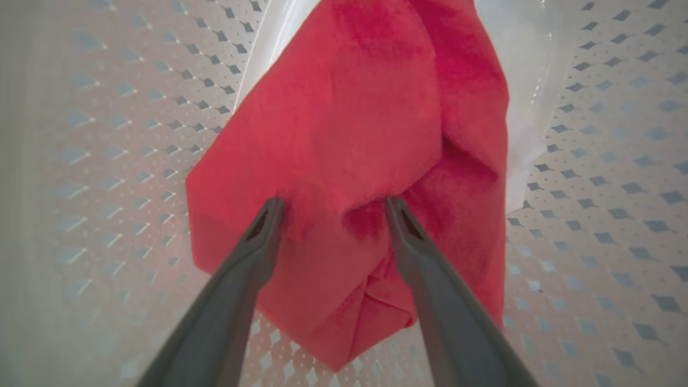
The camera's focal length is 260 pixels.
**Does pixel (553, 31) lie beyond 10 inches of the camera? (Y/N)**
N

**How far away does pixel (220, 110) sit from the point where this was shot?**
6.1 inches

**is pixel (592, 23) closer than 2 inches to the camera
(Y/N)**
N

**delta depth pixel (610, 191) vs pixel (628, 373)?**
1.1 inches

